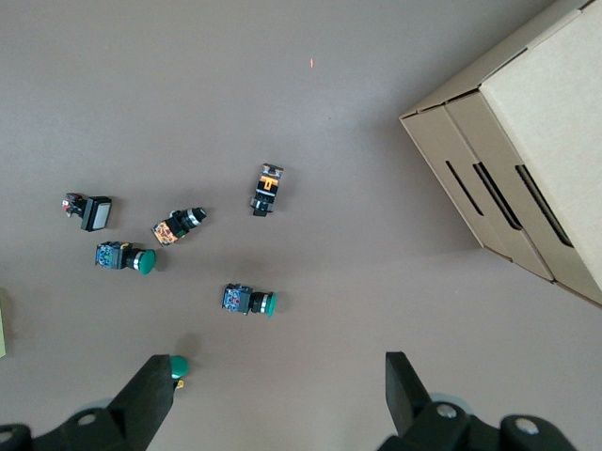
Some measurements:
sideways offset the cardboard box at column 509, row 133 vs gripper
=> Right: 7.0 in.
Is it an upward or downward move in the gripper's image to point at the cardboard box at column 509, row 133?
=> Up.
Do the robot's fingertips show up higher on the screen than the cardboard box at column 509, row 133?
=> No.
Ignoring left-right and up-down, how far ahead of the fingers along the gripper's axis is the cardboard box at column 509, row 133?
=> 5.4 in.
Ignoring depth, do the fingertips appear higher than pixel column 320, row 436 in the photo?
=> Yes.
